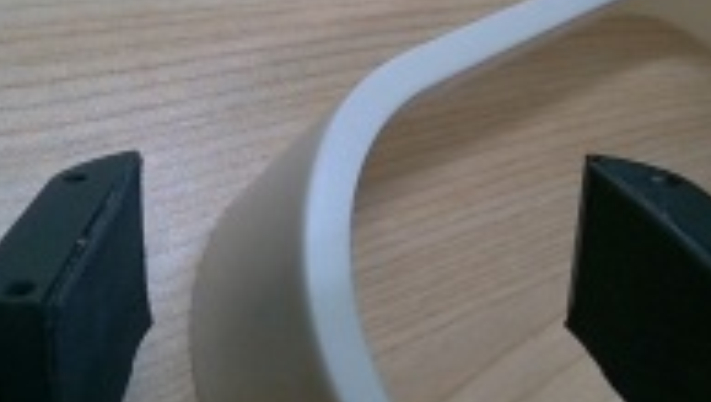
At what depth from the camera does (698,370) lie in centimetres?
7.7

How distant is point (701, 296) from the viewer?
7.6 centimetres

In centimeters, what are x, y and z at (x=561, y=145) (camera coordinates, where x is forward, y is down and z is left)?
(16.9, -1.2, -4.2)

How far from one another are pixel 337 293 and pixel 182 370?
1.37 inches

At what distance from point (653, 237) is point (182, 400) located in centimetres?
6.5

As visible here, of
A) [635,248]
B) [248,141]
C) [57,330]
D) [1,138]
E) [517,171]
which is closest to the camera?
[57,330]

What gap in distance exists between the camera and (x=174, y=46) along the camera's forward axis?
13.1cm

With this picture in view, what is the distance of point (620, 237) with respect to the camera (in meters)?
0.090

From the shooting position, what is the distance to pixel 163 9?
0.437 feet

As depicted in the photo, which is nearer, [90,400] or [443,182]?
[90,400]

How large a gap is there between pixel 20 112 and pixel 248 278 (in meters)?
0.049

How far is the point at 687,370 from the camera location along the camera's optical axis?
0.079m

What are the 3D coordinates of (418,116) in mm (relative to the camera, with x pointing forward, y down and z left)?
(153, -16, -12)

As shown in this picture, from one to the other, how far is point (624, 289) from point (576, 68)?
0.103m

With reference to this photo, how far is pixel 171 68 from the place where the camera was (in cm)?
13.0

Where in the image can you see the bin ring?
(322, 278)

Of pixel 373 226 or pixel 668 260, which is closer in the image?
pixel 668 260

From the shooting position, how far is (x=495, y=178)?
156 mm
